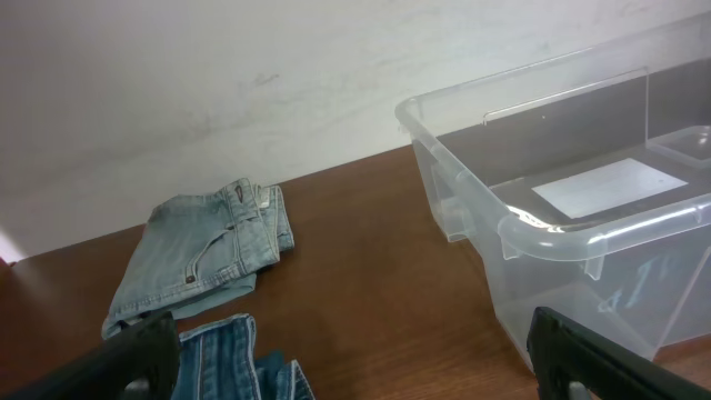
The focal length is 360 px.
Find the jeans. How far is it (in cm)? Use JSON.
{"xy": [218, 235], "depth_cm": 47.1}
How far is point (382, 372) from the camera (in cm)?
27.5
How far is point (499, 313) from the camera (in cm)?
28.2
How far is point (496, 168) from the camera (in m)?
0.434
